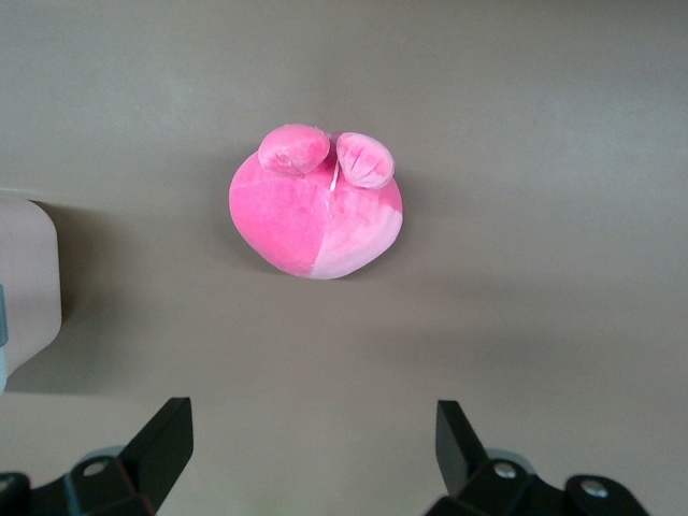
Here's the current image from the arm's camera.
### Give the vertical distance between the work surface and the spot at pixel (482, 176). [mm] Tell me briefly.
It's 0 mm up.

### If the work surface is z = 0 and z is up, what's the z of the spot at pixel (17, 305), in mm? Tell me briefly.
Its height is 104 mm.

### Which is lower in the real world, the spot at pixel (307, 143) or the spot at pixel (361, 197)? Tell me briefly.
It's the spot at pixel (361, 197).

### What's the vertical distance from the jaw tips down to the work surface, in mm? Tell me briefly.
The drop is 375 mm.

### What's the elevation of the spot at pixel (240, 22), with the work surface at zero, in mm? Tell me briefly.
It's 0 mm up.

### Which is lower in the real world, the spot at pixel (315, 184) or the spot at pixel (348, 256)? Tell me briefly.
It's the spot at pixel (348, 256).

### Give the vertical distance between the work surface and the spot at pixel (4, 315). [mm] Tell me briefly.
It's 132 mm up.

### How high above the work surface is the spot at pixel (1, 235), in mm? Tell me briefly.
Its height is 115 mm.

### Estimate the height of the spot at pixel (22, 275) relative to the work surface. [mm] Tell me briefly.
Its height is 92 mm.

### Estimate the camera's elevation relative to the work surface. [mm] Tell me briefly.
It's 523 mm up.

